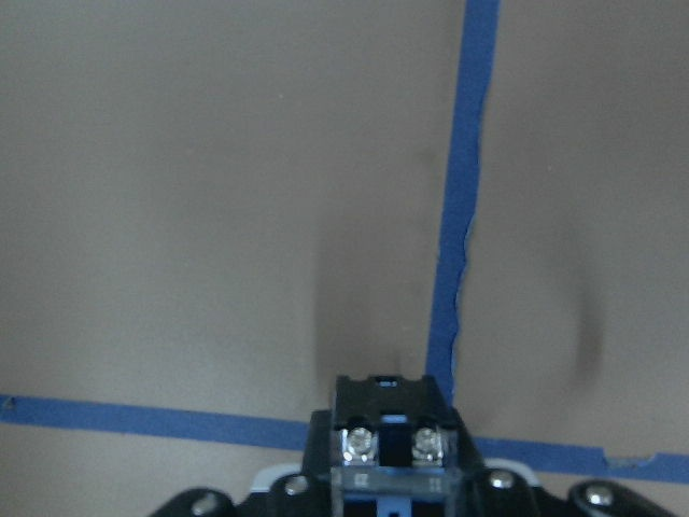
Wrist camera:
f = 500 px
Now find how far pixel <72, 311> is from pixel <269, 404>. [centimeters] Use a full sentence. As the crow flies, pixel <269, 404> to pixel <72, 311> is 7.0 cm.
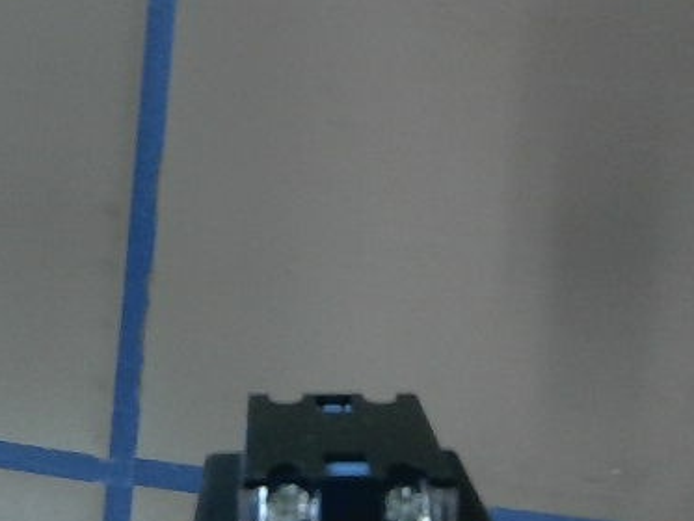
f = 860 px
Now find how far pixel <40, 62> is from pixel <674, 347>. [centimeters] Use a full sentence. As the crow flies, pixel <674, 347> to pixel <40, 62> is 23.5 cm.
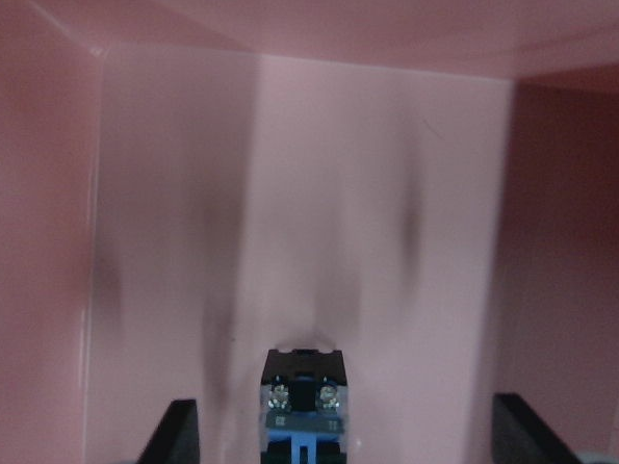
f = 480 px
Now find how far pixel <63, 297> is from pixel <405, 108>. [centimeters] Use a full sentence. As the crow flies, pixel <405, 108> to pixel <63, 297> is 14.5 cm.
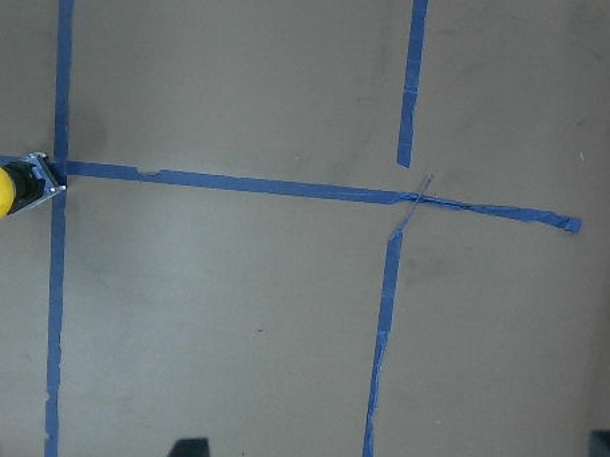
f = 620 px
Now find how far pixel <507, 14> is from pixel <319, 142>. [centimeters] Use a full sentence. As the crow flies, pixel <319, 142> to pixel <507, 14> is 15.8 cm.
